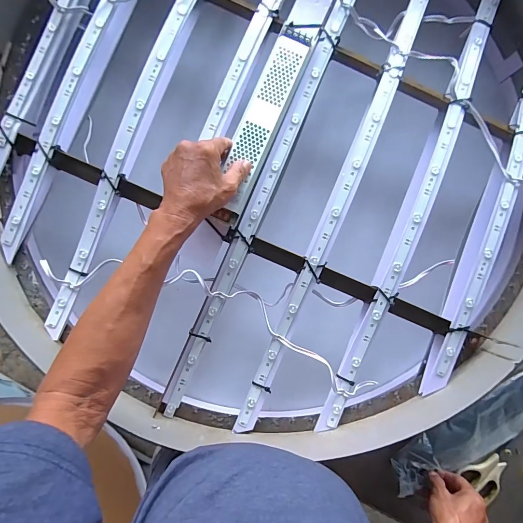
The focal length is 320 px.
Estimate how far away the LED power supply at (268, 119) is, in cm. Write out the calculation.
Endpoints: (300, 31), (226, 208)
True span ≈ 27.5 cm
Apparent span = √((300 - 226)² + (208 - 31)²) = 192 px
Depth = focal length × true span / apparent span = 320 × 27.5 / 192 = 45.8 cm
